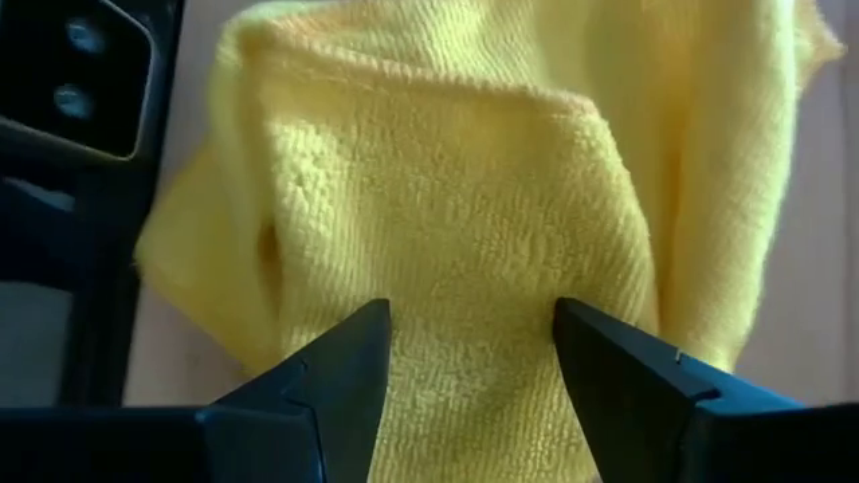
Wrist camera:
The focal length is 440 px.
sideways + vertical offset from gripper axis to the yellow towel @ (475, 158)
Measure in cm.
0.1 cm left and 3.8 cm up
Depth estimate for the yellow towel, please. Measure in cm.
Around 10.4 cm
